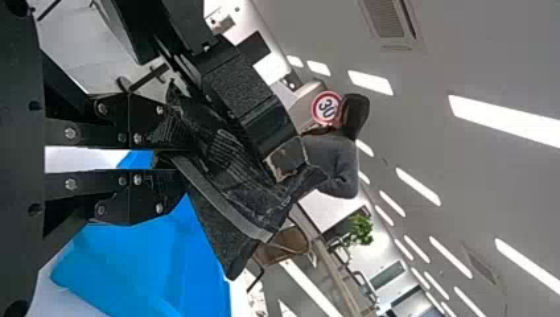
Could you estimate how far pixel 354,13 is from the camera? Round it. Estimated at 3.5 metres.
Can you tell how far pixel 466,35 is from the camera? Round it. About 2.3 metres.
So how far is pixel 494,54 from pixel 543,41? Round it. Looks like 0.3 metres.
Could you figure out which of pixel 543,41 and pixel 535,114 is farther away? Pixel 535,114 lies farther out.
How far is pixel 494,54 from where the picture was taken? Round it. Roughly 2.2 metres.
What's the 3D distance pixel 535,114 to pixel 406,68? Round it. Looks like 1.4 metres.
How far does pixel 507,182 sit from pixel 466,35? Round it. The distance is about 1.6 metres.
